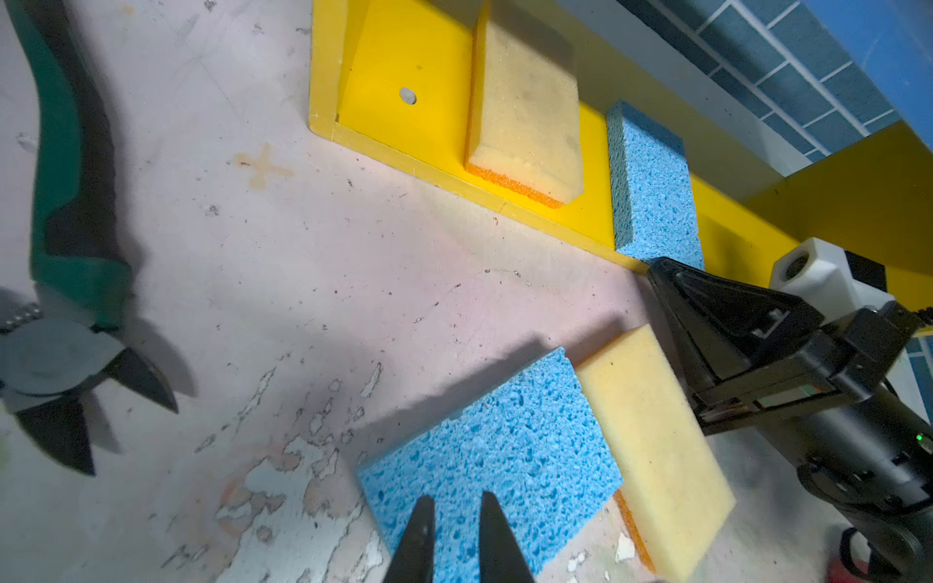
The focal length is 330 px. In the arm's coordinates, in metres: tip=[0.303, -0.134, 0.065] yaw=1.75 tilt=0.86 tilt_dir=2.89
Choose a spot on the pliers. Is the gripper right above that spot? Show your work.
Pliers: pixel (82, 308)
Going straight down, the gripper lands at: (405, 486)
Offset right in the picture ≈ -0.108 m
Offset up in the picture ≈ 0.055 m
Picture right, in the arm's axes = (cos(yaw), sin(yaw)) = (cos(1.75), sin(1.75)) = (-0.178, 0.984)
Picture up, in the arm's axes = (-sin(yaw), cos(yaw)) = (-0.984, -0.178)
Move = offset right · picture right + offset up · picture up = -0.108 · (-0.178, 0.984) + 0.055 · (-0.984, -0.178) = (-0.035, -0.116) m
Goal = tip + move = (0.303, -0.134) + (-0.035, -0.116) = (0.268, -0.250) m
Length of the move = √((-0.035)² + (-0.116)²) = 0.121 m
Lined up (within 0.02 m)? 0.121 ≥ 0.02, so no
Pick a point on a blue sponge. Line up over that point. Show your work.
Blue sponge: pixel (649, 175)
Going straight down, the gripper lands at: (405, 486)
Offset right in the picture ≈ 0.170 m
Offset up in the picture ≈ 0.182 m
Picture right, in the arm's axes = (cos(yaw), sin(yaw)) = (cos(1.75), sin(1.75)) = (-0.178, 0.984)
Picture up, in the arm's axes = (-sin(yaw), cos(yaw)) = (-0.984, -0.178)
Move = offset right · picture right + offset up · picture up = 0.170 · (-0.178, 0.984) + 0.182 · (-0.984, -0.178) = (-0.209, 0.135) m
Goal = tip + move = (0.303, -0.134) + (-0.209, 0.135) = (0.094, 0.001) m
Length of the move = √((-0.209)² + 0.135²) = 0.249 m
Lined up already (within 0.02 m)? 0.249 ≥ 0.02, so no
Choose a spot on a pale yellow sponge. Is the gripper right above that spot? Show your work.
Pale yellow sponge: pixel (675, 490)
Going straight down, the gripper lands at: (405, 486)
Offset right in the picture ≈ 0.154 m
Offset up in the picture ≈ -0.013 m
Picture right, in the arm's axes = (cos(yaw), sin(yaw)) = (cos(1.75), sin(1.75)) = (-0.178, 0.984)
Picture up, in the arm's axes = (-sin(yaw), cos(yaw)) = (-0.984, -0.178)
Move = offset right · picture right + offset up · picture up = 0.154 · (-0.178, 0.984) + (-0.013) · (-0.984, -0.178) = (-0.015, 0.154) m
Goal = tip + move = (0.303, -0.134) + (-0.015, 0.154) = (0.288, 0.020) m
Length of the move = √((-0.015)² + 0.154²) = 0.155 m
Lined up (within 0.02 m)? 0.155 ≥ 0.02, so no
